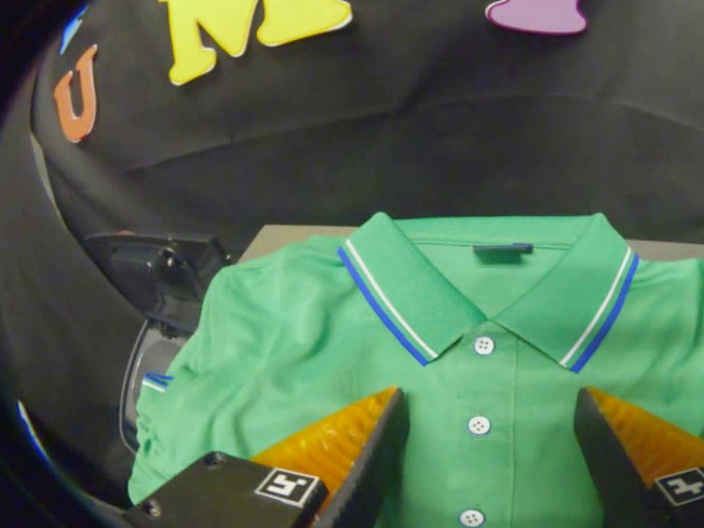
depth excess of the surface at (248, 208) over the surface at (616, 30) (centimeters) = 49
the surface at (701, 146) z-depth (centimeters) = 27
Euclidean the surface at (217, 136)–the surface at (701, 146) (centimeters) = 83
the surface at (436, 149) camera range (centimeters) = 52
